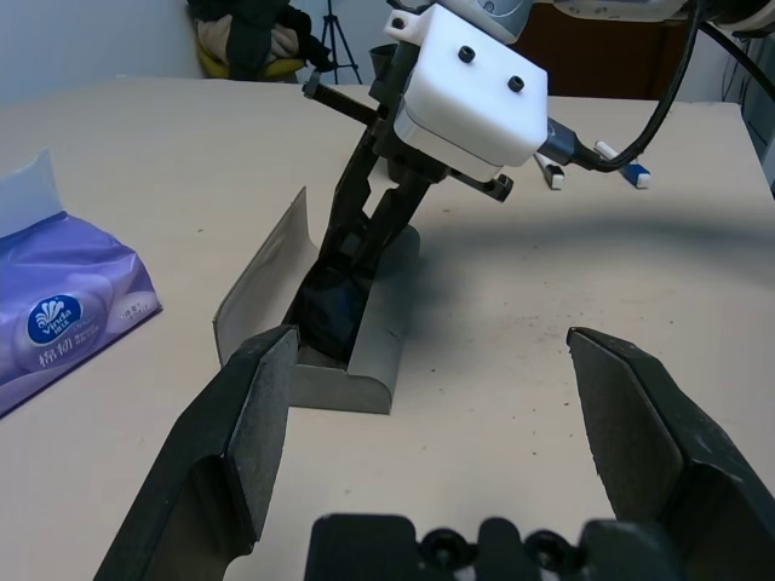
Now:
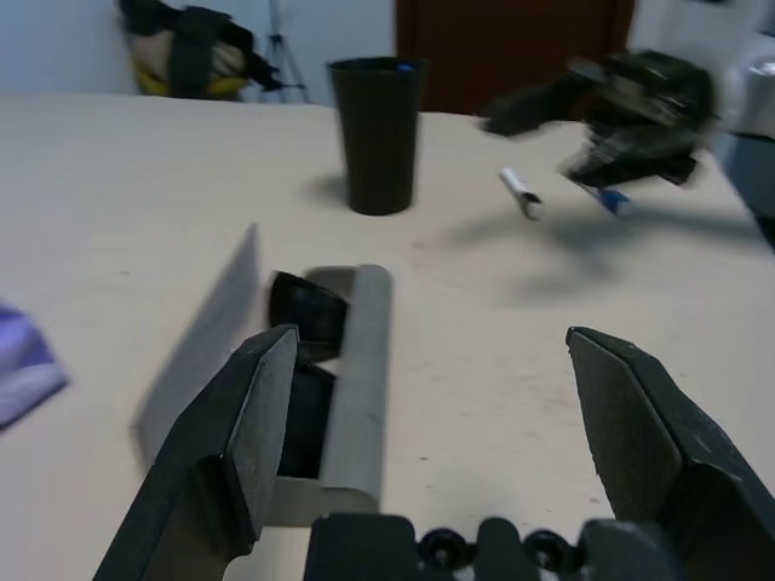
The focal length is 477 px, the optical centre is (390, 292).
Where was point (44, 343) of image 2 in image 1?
[146, 275]
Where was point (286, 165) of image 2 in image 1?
[335, 141]
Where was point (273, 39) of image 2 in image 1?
[329, 20]
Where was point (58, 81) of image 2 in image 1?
[132, 66]
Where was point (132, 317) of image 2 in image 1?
[207, 263]
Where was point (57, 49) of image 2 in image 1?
[132, 36]
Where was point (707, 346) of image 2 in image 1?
[692, 297]
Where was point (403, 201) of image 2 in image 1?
[438, 172]
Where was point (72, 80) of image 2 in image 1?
[143, 65]
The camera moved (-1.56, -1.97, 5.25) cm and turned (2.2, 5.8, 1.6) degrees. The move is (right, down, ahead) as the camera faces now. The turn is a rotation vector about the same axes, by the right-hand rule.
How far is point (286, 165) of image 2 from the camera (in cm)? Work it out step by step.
Same point in image 1: (335, 141)
Lens distortion: small
With the camera's turn undone = (335, 141) rotated by (-2.2, -5.8, -1.6) degrees = (282, 161)
Parallax in x = 282 - 286 = -4 px, too small to triangulate
Estimated depth ~ 52.2 cm
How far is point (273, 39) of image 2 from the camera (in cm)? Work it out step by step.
Same point in image 1: (329, 20)
Lens distortion: small
With the camera's turn undone = (329, 20) rotated by (-2.2, -5.8, -1.6) degrees = (274, 41)
Parallax in y = 41 - 39 = 2 px, too small to triangulate
Estimated depth ~ 211.8 cm
